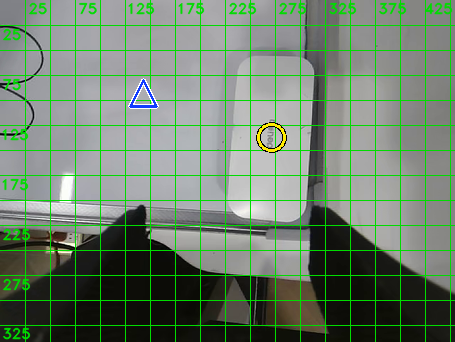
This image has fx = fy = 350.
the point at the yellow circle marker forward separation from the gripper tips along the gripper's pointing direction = 0.148 meters
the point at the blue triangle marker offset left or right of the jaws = left by 0.071 meters
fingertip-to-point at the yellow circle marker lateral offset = right by 0.038 meters
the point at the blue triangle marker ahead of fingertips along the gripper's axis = 0.214 meters
